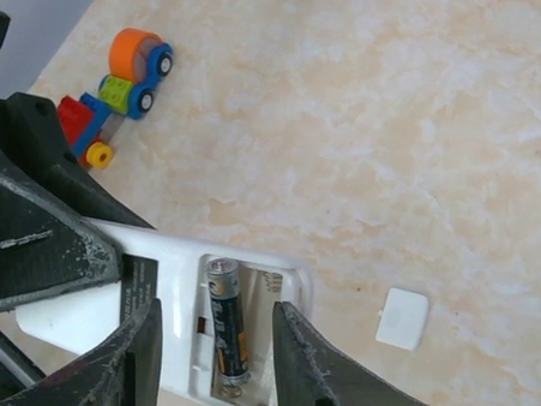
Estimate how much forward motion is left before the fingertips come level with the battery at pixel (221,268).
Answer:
1.4 centimetres
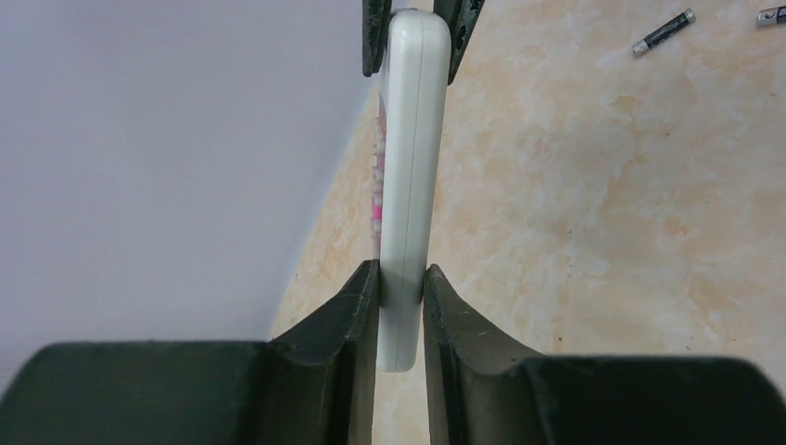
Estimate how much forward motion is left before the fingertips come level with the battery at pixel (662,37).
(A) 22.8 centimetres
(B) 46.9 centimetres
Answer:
(A) 22.8 centimetres
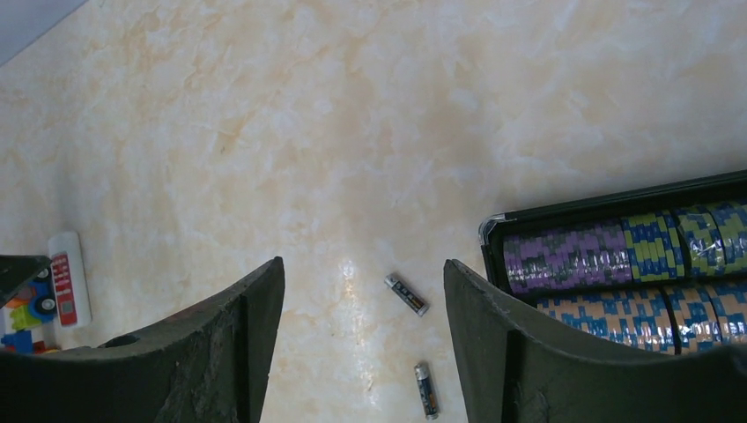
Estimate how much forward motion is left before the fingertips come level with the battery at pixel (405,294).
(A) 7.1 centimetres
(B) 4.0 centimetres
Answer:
(A) 7.1 centimetres
